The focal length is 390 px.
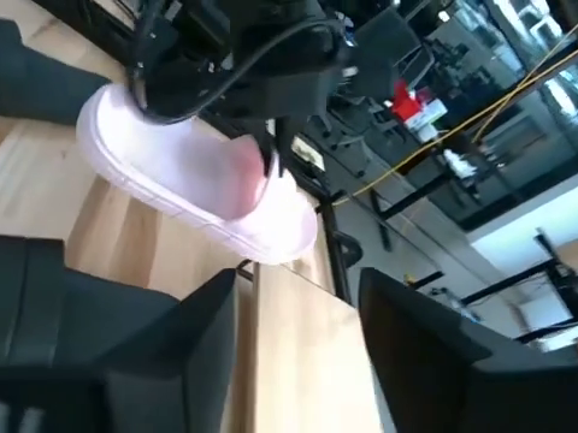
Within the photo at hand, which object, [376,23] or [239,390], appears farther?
[376,23]

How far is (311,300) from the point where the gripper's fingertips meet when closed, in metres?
0.410

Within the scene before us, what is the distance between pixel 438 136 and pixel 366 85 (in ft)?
9.189

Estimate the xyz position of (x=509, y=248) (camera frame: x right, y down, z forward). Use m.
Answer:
(3.101, 0.450, 5.656)

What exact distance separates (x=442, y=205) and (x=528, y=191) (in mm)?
1094

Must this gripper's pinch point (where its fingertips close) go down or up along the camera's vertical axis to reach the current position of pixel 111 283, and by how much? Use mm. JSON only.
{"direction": "down", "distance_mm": 39}

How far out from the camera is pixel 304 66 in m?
0.269

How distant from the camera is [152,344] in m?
0.063

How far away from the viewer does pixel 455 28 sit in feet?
12.735

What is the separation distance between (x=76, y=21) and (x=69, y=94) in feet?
0.617

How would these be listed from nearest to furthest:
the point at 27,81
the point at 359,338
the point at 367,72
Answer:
the point at 367,72 < the point at 27,81 < the point at 359,338

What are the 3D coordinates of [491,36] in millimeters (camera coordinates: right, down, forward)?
(1950, -1737, 3861)

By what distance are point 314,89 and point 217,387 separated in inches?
9.24

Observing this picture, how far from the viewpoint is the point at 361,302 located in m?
0.103

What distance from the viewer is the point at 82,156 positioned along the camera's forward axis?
0.419 m

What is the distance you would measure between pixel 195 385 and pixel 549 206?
6.234m

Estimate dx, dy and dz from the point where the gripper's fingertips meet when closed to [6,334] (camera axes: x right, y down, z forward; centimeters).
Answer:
(-17.9, 5.5, 12.0)

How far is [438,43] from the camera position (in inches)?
156.80

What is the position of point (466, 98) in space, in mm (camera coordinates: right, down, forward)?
(1844, -1236, 4169)

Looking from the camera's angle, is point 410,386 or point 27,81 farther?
point 27,81

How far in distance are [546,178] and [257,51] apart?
238.04 inches

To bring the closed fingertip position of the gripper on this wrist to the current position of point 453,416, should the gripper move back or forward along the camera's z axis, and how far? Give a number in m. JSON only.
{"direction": "back", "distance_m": 0.046}

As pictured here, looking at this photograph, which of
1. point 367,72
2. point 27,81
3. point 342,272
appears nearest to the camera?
point 367,72

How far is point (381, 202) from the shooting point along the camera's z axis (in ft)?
12.997

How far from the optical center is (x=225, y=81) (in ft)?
0.911

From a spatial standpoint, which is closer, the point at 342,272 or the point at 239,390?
the point at 239,390

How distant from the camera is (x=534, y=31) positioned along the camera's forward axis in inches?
148.10
